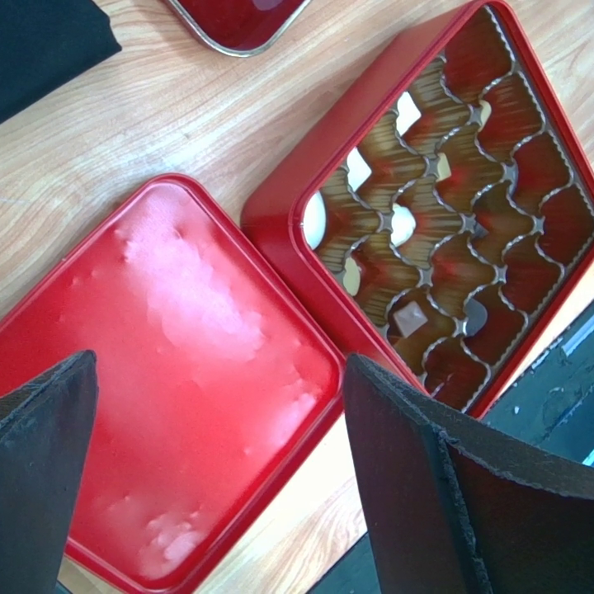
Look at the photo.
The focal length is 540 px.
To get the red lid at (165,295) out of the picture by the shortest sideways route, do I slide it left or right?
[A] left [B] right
[A] left
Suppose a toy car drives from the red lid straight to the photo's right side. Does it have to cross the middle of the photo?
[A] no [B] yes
[B] yes
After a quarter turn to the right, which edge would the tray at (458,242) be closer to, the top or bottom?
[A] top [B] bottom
[B] bottom
